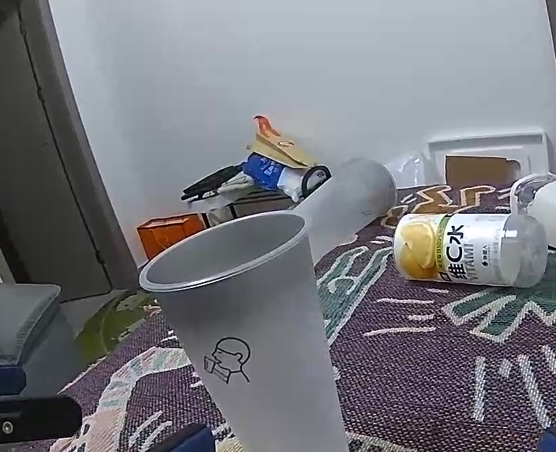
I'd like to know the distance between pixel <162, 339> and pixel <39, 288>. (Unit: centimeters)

around 135.7 centimeters

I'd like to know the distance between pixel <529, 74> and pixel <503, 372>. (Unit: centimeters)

around 160.2 centimeters

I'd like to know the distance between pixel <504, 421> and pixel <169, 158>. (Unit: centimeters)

around 253.1 centimeters

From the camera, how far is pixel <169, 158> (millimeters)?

around 2641 millimeters

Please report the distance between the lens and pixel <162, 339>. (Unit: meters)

around 0.504 meters

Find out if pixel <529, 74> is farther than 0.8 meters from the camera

yes

